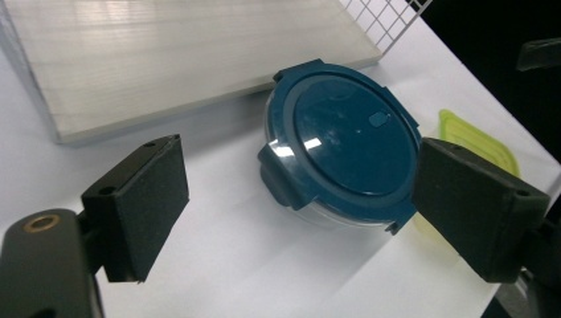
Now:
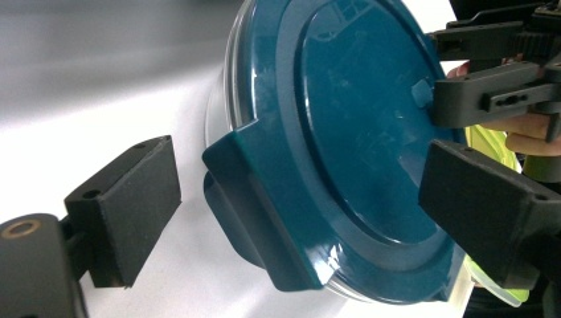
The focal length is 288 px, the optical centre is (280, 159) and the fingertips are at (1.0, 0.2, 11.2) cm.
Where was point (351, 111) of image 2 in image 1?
[326, 133]
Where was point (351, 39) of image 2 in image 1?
[328, 101]
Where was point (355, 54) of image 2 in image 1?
[330, 108]
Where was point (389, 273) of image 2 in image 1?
[358, 207]
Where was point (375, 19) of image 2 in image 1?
[346, 88]
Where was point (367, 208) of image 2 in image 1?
[341, 178]
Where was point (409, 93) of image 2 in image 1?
[366, 120]
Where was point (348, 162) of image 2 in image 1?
[323, 155]
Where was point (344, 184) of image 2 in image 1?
[326, 167]
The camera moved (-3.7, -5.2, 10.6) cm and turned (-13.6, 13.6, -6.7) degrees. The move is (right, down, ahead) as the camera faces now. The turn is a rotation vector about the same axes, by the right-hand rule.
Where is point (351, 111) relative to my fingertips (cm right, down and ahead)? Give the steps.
Match in image 1: (326, 133)
Lens distortion: small
Without the rotation = (326, 133) rotated by (13.6, -13.6, 6.7) degrees = (265, 64)
Parallax in x = 265 − 351 = -86 px
Pixels from centre = 265 − 280 = -15 px
Depth = (focal length × move right − pixels from centre × move ahead) / parallax = (288 × (-3.7) − (-15) × 10.6) / (-86) = (-1065.6 − (-159)) / (-86) = -906.6 / (-86) = 10.5 cm
Right of the camera = (x − centre x) × depth / focal length = (351 − 280) × 10.5 / 288 = 2.6 cm
Down from the camera = (y − centre y) × depth / focal length = (111 − 159) × 10.5 / 288 = -1.8 cm
Offset = (right, down, depth) − fingertips = (2.6, -1.8, 10.5) − (1.0, 0.2, 11.2) = (1.6, -2.0, -0.7) cm
Is that point where the fingertips would close? no
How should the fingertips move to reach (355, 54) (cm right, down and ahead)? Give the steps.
Match in image 1: (330, 108)
Lens distortion: small
Without the rotation = (330, 108) rotated by (13.6, -13.6, 6.7) degrees = (272, 37)
Parallax in x = 272 − 355 = -83 px
Pixels from centre = 272 − 280 = -8 px
Depth = (focal length × move right − pixels from centre × move ahead) / parallax = (288 × (-3.7) − (-8) × 10.6) / (-83) = (-1065.6 − (-84.8)) / (-83) = -980.8 / (-83) = 11.8 cm
Right of the camera = (x − centre x) × depth / focal length = (355 − 280) × 11.8 / 288 = 3.1 cm
Down from the camera = (y − centre y) × depth / focal length = (54 − 159) × 11.8 / 288 = -4.3 cm
Offset = (right, down, depth) − fingertips = (3.1, -4.3, 11.8) − (1.0, 0.2, 11.2) = (2.1, -4.5, 0.6) cm
Is that point where the fingertips would close? no
